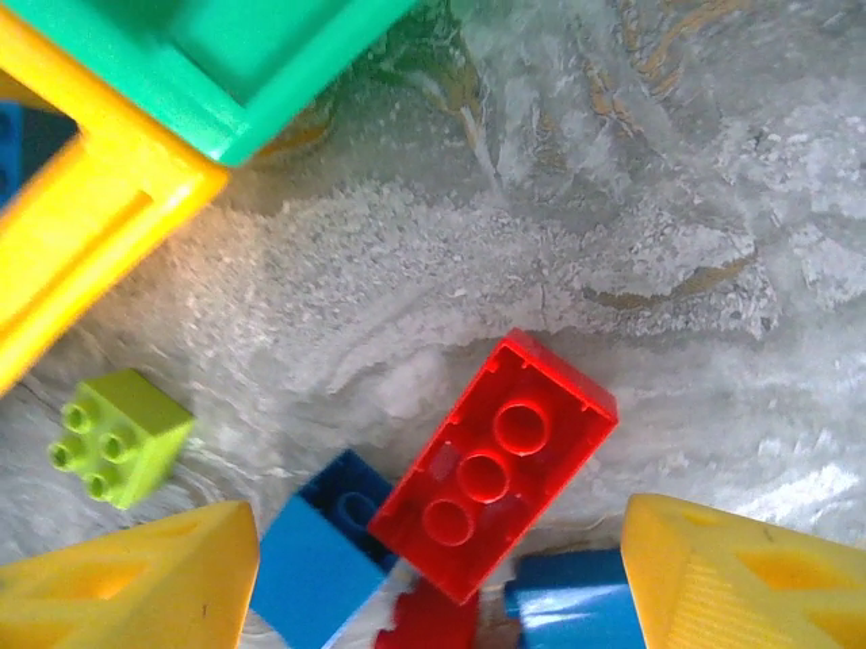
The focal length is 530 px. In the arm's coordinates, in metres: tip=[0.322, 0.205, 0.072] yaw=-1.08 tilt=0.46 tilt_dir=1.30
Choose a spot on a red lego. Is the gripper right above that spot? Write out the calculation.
Red lego: pixel (531, 418)
Going straight down, the gripper lands at: (489, 453)
Error right in the image: about 0.009 m
Error up in the image: about 0.009 m
Image right, in the arm's axes = (cos(yaw), sin(yaw)) = (cos(-1.08), sin(-1.08)) = (0.471, -0.882)
Image up, in the arm's axes = (-sin(yaw), cos(yaw)) = (0.882, 0.471)
Move = error right * image right + error up * image up = 0.009 * (0.471, -0.882) + 0.009 * (0.882, 0.471) = (0.012, -0.004) m
Goal = tip + move = (0.322, 0.205) + (0.012, -0.004) = (0.334, 0.201) m
Distance to move = sqrt(0.012^2 + (-0.004)^2) = 0.013 m
Lined up (within 0.02 m)? 0.013 < 0.02, so yes
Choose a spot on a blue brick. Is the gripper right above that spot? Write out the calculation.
Blue brick: pixel (322, 567)
Going straight down, the gripper lands at: (489, 453)
Error right in the image: about -0.041 m
Error up in the image: about -0.030 m
Image right, in the arm's axes = (cos(yaw), sin(yaw)) = (cos(-1.08), sin(-1.08)) = (0.471, -0.882)
Image up, in the arm's axes = (-sin(yaw), cos(yaw)) = (0.882, 0.471)
Move = error right * image right + error up * image up = -0.041 * (0.471, -0.882) + (-0.030) * (0.882, 0.471) = (-0.046, 0.022) m
Goal = tip + move = (0.322, 0.205) + (-0.046, 0.022) = (0.276, 0.227) m
Distance to move = sqrt((-0.046)^2 + 0.022^2) = 0.051 m
Lined up (within 0.02 m)? 0.051 >= 0.02, so no
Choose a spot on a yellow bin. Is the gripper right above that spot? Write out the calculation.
Yellow bin: pixel (125, 183)
Going straight down, the gripper lands at: (489, 453)
Error right in the image: about -0.082 m
Error up in the image: about 0.065 m
Image right, in the arm's axes = (cos(yaw), sin(yaw)) = (cos(-1.08), sin(-1.08)) = (0.471, -0.882)
Image up, in the arm's axes = (-sin(yaw), cos(yaw)) = (0.882, 0.471)
Move = error right * image right + error up * image up = -0.082 * (0.471, -0.882) + 0.065 * (0.882, 0.471) = (0.019, 0.103) m
Goal = tip + move = (0.322, 0.205) + (0.019, 0.103) = (0.341, 0.308) m
Distance to move = sqrt(0.019^2 + 0.103^2) = 0.105 m
Lined up (within 0.02 m)? 0.105 >= 0.02, so no
